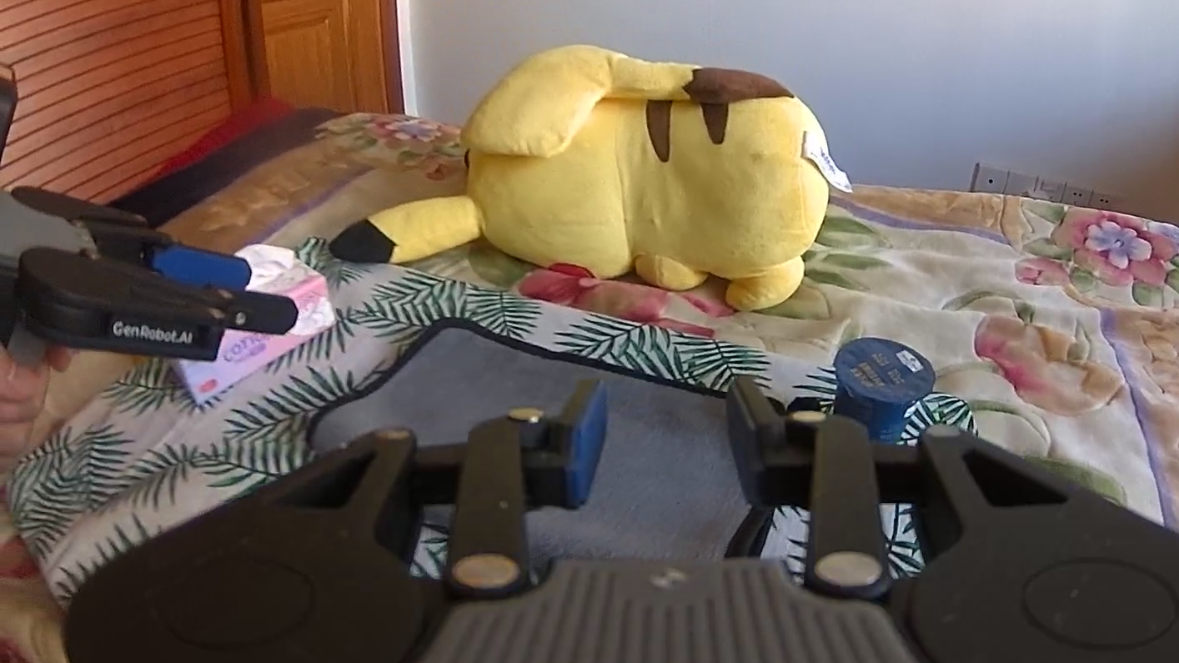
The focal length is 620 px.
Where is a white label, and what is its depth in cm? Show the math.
Location: (813, 143)
Edge pixels: (805, 132), (839, 189)
Apparent size = sqrt((839 - 805)**2 + (189 - 132)**2) = 66 px
Actual size ~ 6.4 cm
Depth = focal length * actual size / apparent size = 620 * 6.4 / 66 = 60.1 cm
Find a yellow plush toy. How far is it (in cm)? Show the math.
Location: (609, 163)
Edge pixels: (581, 266), (609, 51)
Apparent size = sqrt((609 - 581)**2 + (266 - 51)**2) = 217 px
Actual size ~ 21.9 cm
Depth = focal length * actual size / apparent size = 620 * 21.9 / 217 = 62.6 cm
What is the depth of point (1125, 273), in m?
0.630
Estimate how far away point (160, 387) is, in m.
0.383
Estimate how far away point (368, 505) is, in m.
0.066
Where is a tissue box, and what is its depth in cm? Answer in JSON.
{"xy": [275, 272], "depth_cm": 45.6}
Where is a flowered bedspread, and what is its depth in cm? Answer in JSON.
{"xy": [1063, 321], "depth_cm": 56.3}
